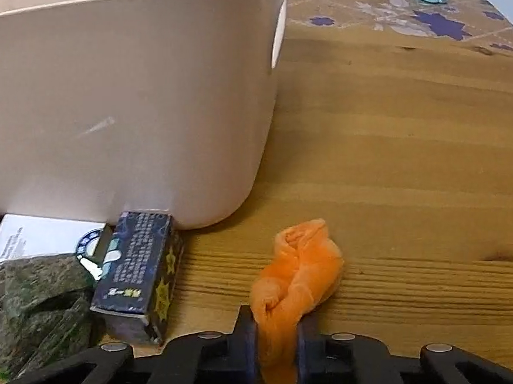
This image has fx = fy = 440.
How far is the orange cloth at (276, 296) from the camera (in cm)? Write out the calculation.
Actual size ≈ 2.1 cm
Endpoints: (251, 286), (313, 311)
Size in the image = √((313 - 251)² + (311 - 286)²) = 67 px
Distance = focal length × actual size / size in the image = 440 × 2.1 / 67 = 13.8 cm
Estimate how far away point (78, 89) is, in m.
0.14
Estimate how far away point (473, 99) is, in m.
0.31
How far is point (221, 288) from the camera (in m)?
0.19
